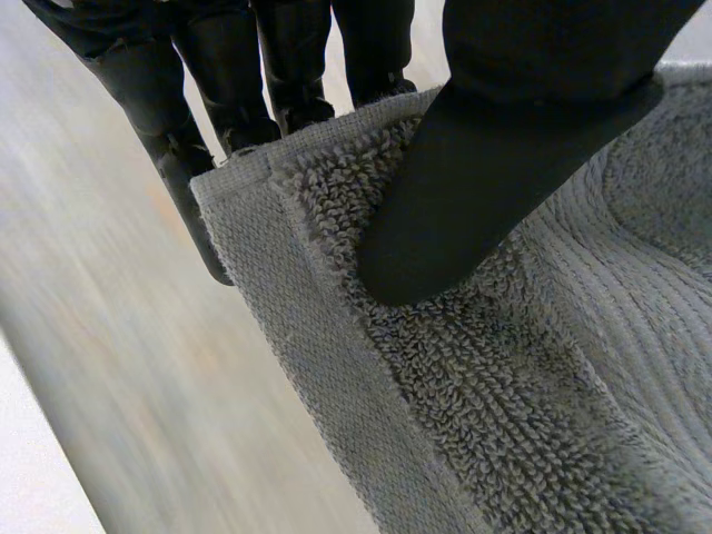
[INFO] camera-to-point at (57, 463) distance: 44 centimetres
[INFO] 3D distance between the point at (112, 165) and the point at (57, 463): 34 centimetres
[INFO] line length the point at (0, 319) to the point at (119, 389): 16 centimetres
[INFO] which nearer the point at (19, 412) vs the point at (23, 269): the point at (19, 412)
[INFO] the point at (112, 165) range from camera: 54 centimetres
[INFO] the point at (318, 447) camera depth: 48 centimetres
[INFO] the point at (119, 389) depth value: 49 centimetres
